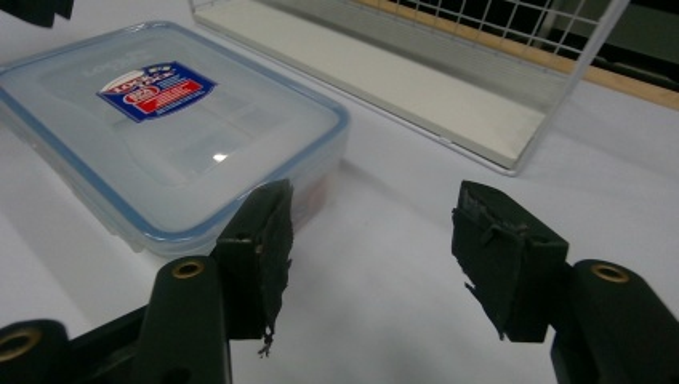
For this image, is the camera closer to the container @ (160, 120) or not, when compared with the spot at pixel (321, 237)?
Yes.
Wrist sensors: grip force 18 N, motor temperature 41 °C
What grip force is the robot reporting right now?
The reported grip force is 18 N.
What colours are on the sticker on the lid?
Blue, red and white
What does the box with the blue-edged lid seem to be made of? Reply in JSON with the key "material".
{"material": "clear plastic"}
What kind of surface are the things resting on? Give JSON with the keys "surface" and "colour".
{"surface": "flat tabletop", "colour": "white"}
